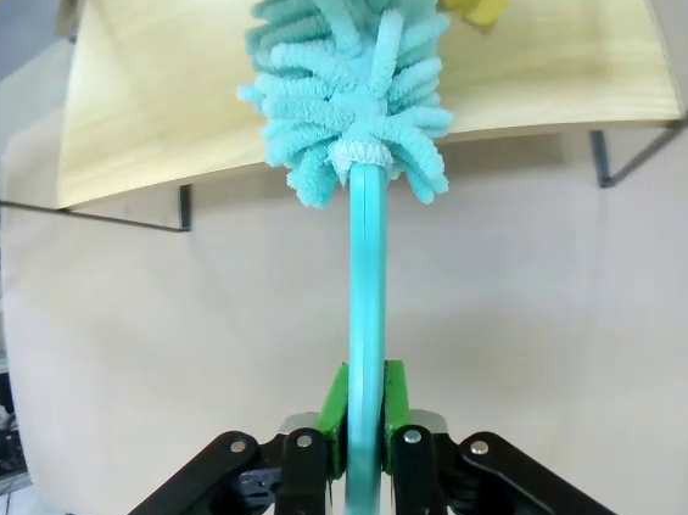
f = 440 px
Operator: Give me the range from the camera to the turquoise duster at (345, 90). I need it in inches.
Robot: Approximately 5.1in.
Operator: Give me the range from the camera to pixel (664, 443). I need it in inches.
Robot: Approximately 10.9in.
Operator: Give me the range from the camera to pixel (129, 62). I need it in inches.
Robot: Approximately 11.4in.
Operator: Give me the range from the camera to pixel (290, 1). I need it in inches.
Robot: Approximately 5.3in.
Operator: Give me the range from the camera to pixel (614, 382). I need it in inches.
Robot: Approximately 11.8in.
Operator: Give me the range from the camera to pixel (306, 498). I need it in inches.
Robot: Approximately 3.2in.
